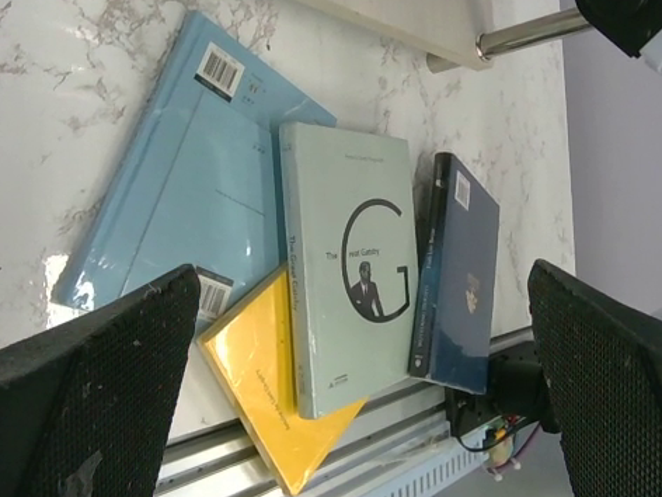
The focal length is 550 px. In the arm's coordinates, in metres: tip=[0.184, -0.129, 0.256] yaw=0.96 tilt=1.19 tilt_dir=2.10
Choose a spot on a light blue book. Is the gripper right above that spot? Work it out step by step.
Light blue book: at (195, 188)
Going straight down, the gripper lands at: (60, 276)
Error right in the picture ≈ 0.078 m
Error up in the picture ≈ 0.059 m
Picture right, in the arm's axes = (cos(yaw), sin(yaw)) = (cos(0.96), sin(0.96)) = (0.574, 0.819)
Picture up, in the arm's axes = (-sin(yaw), cos(yaw)) = (-0.819, 0.574)
Move = error right × picture right + error up × picture up = 0.078 × (0.574, 0.819) + 0.059 × (-0.819, 0.574) = (-0.004, 0.098) m
New position = tip + move = (0.184, -0.129) + (-0.004, 0.098) = (0.180, -0.031) m
Distance to move = √((-0.004)² + 0.098²) = 0.098 m
Lined up (within 0.02 m)? 0.098 ≥ 0.02, so no
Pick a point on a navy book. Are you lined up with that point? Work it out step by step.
Navy book: at (453, 312)
Going straight down, the gripper lands at: (60, 276)
Error right in the picture ≈ 0.336 m
Error up in the picture ≈ -0.035 m
Picture right, in the arm's axes = (cos(yaw), sin(yaw)) = (cos(0.96), sin(0.96)) = (0.574, 0.819)
Picture up, in the arm's axes = (-sin(yaw), cos(yaw)) = (-0.819, 0.574)
Move = error right × picture right + error up × picture up = 0.336 × (0.574, 0.819) + (-0.035) × (-0.819, 0.574) = (0.222, 0.255) m
New position = tip + move = (0.184, -0.129) + (0.222, 0.255) = (0.406, 0.126) m
Distance to move = √(0.222² + 0.255²) = 0.338 m
Lined up (within 0.02 m)? 0.338 ≥ 0.02, so no
